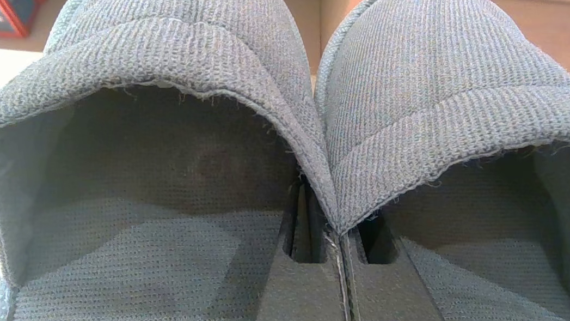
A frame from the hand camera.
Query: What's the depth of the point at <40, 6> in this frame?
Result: about 31.8 inches
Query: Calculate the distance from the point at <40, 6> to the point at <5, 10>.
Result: about 3.9 inches
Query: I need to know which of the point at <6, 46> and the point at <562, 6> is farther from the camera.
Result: the point at <562, 6>
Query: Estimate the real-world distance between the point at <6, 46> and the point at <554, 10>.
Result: about 58.0 inches
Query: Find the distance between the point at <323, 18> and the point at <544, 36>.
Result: about 27.7 inches
